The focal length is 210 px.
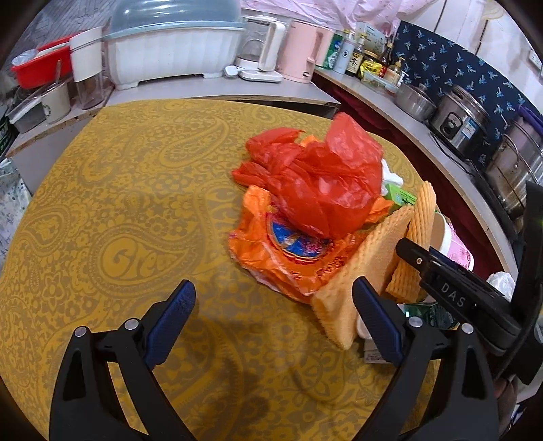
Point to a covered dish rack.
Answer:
(173, 47)

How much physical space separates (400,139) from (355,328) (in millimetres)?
597

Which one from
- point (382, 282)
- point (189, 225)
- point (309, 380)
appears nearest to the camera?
point (309, 380)

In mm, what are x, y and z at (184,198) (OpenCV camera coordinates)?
(-88, -21, 195)

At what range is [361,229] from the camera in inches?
7.89

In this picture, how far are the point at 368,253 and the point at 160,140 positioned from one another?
0.279 m

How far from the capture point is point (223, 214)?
194mm

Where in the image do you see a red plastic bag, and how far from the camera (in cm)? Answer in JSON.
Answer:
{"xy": [322, 179], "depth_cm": 15.6}

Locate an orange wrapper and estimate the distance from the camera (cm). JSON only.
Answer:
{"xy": [288, 251], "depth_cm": 16.8}

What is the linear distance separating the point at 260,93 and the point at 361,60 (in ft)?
2.241

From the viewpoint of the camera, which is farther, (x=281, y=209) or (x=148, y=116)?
(x=148, y=116)

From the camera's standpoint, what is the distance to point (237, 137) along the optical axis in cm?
27.6

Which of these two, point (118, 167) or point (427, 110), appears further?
point (427, 110)

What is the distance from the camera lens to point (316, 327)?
15.0 cm

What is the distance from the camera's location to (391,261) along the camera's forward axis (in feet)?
0.493

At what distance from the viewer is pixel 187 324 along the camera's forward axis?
0.430 feet

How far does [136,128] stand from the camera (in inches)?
9.86

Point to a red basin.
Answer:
(37,68)

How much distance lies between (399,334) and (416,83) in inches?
52.21

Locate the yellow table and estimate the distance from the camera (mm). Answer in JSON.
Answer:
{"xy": [118, 210], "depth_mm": 169}

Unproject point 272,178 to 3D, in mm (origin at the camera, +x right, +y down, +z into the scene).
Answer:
(0, -36, 178)

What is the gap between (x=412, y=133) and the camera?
465mm
